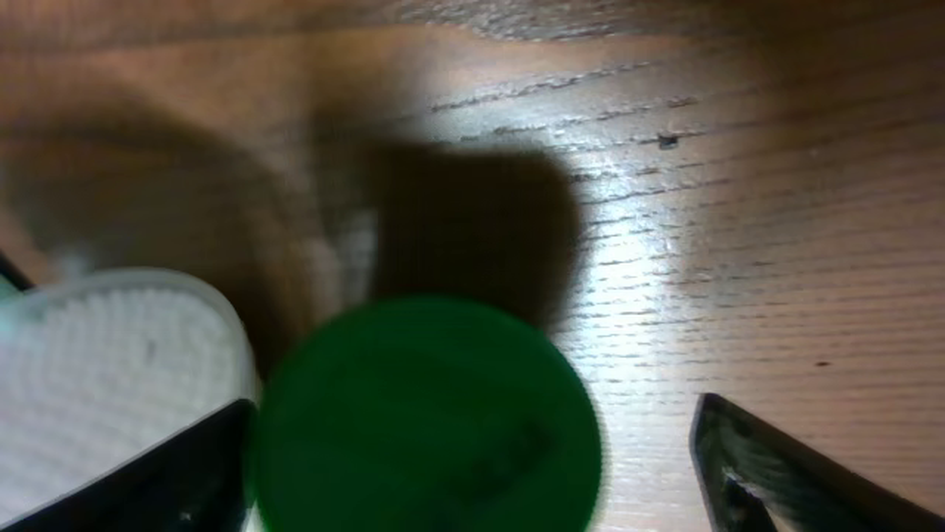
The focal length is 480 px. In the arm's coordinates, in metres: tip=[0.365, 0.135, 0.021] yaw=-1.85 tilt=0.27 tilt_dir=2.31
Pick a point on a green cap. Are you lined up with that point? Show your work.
Green cap: at (428, 433)
Going straight down, the gripper lands at: (487, 322)
Offset right in the picture ≈ -0.004 m
Offset up in the picture ≈ 0.017 m (measured in the arm's xy plane; from this camera angle, the point appears below the landing spot)
Picture right, in the arm's axes = (cos(yaw), sin(yaw)) = (cos(-1.85), sin(-1.85)) = (-0.276, -0.961)
Picture up, in the arm's axes = (-sin(yaw), cos(yaw)) = (0.961, -0.276)
Move = offset right × picture right + offset up × picture up = -0.004 × (-0.276, -0.961) + 0.017 × (0.961, -0.276) = (0.017, -0.001) m
Target = tip + move = (0.365, 0.135) + (0.017, -0.001) = (0.382, 0.134) m
Length of the move = √(0.017² + (-0.001)²) = 0.017 m
Lined up (within 0.02 m)? 0.017 < 0.02, so yes
